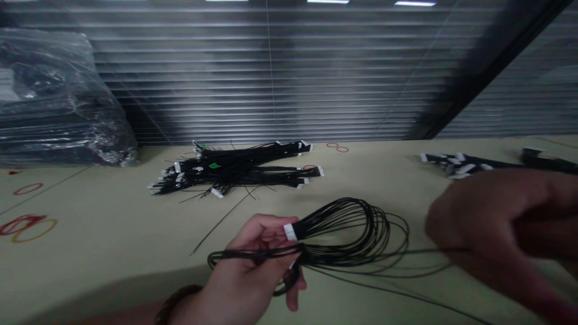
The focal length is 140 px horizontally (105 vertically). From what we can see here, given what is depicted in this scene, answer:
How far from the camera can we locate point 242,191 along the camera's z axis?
280mm

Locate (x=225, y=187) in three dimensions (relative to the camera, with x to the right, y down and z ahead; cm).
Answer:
(-11.3, 6.4, 28.7)

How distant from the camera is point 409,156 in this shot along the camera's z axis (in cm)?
40.6

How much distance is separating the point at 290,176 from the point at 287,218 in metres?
0.174

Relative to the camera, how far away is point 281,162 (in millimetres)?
378

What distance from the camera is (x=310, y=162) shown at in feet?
1.251

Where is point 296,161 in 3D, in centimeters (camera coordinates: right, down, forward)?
(3.9, -0.8, 38.4)

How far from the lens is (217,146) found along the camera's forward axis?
465 mm

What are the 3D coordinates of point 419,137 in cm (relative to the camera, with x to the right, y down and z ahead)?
(48.9, -12.3, 50.7)

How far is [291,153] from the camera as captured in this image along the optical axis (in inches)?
15.98

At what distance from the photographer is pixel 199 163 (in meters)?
0.354

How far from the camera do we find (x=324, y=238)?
208 millimetres

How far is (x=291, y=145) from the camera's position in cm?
40.5
